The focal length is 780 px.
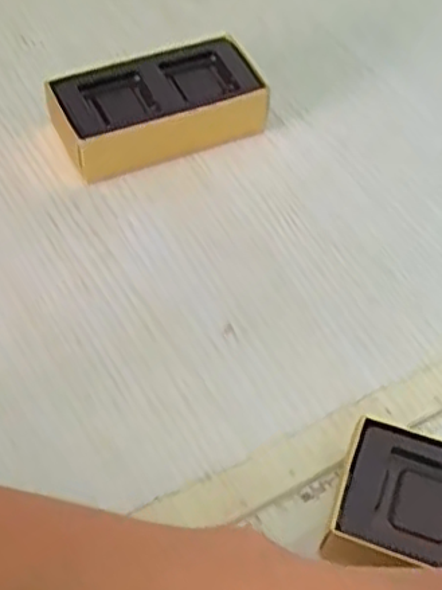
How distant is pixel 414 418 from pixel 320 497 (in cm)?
6.1

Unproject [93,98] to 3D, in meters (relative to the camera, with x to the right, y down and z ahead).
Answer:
(-0.071, -0.108, 0.441)

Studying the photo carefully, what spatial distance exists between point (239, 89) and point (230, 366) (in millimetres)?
171

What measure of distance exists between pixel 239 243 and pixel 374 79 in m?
0.172

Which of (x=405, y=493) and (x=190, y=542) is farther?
(x=405, y=493)

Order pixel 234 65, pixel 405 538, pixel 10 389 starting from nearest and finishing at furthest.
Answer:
1. pixel 405 538
2. pixel 10 389
3. pixel 234 65

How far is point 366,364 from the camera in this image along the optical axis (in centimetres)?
37.2

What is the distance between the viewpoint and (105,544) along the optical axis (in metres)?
0.256

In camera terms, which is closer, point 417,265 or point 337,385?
point 337,385

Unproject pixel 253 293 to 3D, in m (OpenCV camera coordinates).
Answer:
(0.016, 0.000, 0.395)

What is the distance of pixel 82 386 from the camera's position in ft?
1.163

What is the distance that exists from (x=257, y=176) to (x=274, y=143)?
0.032 meters

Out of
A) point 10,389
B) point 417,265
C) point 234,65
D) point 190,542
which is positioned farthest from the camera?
point 234,65

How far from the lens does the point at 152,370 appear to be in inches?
14.24

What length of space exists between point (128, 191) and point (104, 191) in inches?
0.53

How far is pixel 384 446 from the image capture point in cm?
31.4

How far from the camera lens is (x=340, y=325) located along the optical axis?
38.7cm

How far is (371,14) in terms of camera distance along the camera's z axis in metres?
0.561

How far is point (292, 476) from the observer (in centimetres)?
33.2

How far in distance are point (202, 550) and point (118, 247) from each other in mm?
199

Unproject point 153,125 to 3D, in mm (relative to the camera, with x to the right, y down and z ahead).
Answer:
(-37, -92, 431)

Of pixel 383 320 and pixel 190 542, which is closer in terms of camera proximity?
pixel 190 542

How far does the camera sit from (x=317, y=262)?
40.9cm
